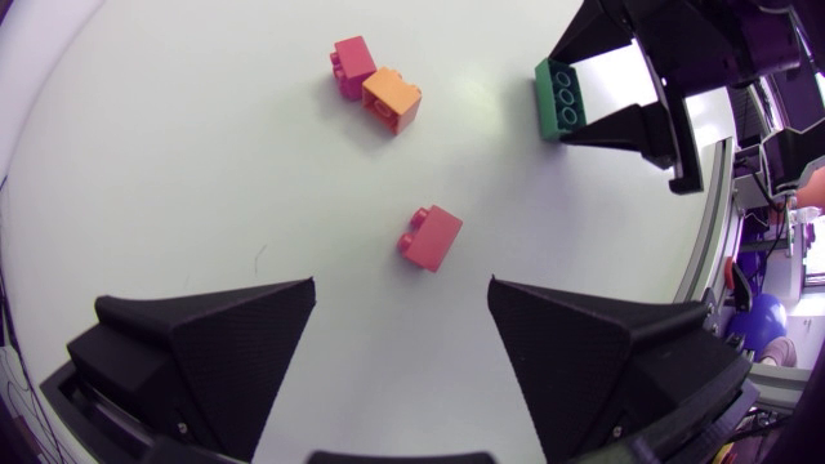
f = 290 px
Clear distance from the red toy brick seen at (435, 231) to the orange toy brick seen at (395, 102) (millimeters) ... 51
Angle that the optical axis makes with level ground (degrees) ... 82
